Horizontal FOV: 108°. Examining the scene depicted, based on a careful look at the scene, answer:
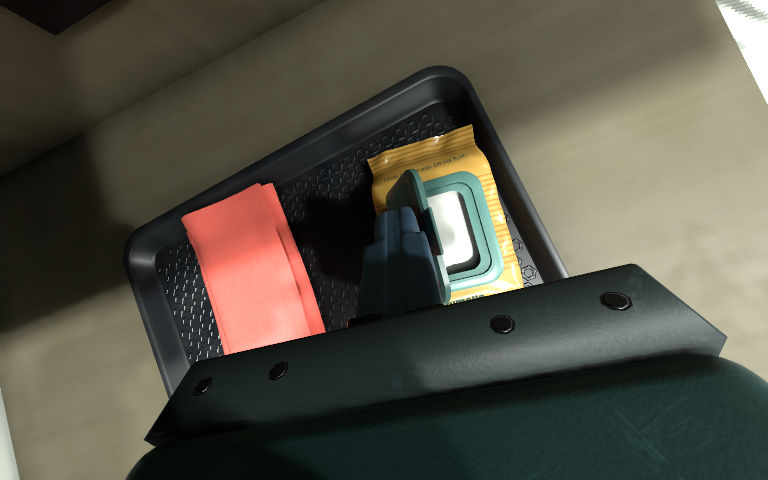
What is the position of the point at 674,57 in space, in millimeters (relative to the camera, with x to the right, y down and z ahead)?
(212, -133, 206)

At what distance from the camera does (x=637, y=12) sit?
0.211 metres

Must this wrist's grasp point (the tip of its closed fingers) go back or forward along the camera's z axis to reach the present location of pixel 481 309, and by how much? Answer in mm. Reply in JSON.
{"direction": "back", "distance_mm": 91}

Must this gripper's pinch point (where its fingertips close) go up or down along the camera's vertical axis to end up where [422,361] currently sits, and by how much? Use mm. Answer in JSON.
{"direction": "down", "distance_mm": 32}

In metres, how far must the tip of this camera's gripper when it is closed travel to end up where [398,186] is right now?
0.030

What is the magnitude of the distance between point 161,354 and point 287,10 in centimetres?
33.6

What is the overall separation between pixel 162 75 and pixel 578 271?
16.36 inches

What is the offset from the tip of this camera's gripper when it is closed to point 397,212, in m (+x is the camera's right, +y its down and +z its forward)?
(-0.001, -0.006, -0.010)

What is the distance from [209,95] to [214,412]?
0.315 m

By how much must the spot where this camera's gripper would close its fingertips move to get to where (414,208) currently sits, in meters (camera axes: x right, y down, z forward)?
(0.009, -0.009, 0.000)

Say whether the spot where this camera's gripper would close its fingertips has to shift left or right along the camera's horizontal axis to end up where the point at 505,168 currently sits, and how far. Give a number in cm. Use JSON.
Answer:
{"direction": "right", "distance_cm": 8.2}

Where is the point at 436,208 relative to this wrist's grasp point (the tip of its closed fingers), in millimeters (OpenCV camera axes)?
(33, -16, 66)

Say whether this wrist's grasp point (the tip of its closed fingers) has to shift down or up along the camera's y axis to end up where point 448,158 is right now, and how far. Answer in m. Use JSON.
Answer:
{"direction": "up", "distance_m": 0.052}

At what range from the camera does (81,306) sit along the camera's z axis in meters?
0.303

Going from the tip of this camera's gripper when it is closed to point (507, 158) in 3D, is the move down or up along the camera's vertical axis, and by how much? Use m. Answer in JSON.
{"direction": "up", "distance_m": 0.052}

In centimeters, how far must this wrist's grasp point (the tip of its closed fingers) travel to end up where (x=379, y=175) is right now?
8.5

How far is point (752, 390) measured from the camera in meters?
0.036

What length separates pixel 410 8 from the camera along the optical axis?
244 millimetres

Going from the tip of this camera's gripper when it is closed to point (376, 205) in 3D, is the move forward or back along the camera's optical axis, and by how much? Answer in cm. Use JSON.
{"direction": "forward", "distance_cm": 6.3}

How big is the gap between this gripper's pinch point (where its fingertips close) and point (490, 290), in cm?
9.0
